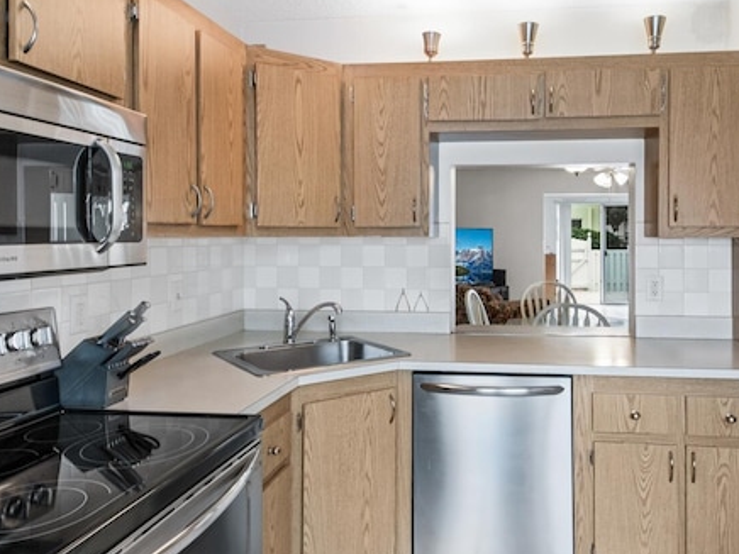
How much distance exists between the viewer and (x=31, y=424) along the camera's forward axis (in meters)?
1.83

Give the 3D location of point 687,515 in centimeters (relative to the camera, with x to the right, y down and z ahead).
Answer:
(112, 84, 253)

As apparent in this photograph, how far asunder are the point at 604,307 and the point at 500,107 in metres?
1.06

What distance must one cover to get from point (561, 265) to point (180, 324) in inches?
67.0

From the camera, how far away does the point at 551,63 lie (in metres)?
2.93

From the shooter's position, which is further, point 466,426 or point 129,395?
point 466,426

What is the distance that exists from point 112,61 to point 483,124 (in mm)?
1559

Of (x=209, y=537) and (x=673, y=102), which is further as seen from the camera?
(x=673, y=102)

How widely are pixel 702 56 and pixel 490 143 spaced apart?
932 millimetres

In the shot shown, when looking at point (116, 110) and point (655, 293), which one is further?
point (655, 293)

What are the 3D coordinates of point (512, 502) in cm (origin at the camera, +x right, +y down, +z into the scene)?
(52, 81, 262)

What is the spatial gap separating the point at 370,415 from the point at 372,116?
124cm

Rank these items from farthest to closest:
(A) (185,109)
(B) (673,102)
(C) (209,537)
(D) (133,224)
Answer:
(B) (673,102), (A) (185,109), (D) (133,224), (C) (209,537)

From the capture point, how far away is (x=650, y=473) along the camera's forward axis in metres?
2.55

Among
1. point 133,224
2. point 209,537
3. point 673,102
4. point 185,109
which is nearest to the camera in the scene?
point 209,537

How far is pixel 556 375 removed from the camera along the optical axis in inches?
102

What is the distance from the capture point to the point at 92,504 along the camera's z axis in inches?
49.9

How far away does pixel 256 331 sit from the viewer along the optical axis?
3.48 m

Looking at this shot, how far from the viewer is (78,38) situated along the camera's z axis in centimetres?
174

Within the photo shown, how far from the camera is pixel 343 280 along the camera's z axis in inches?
135

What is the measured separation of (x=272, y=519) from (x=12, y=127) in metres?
1.32

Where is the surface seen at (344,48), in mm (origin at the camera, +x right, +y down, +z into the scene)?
(-113, -1068, 3414)

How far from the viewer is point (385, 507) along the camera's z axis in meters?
2.66
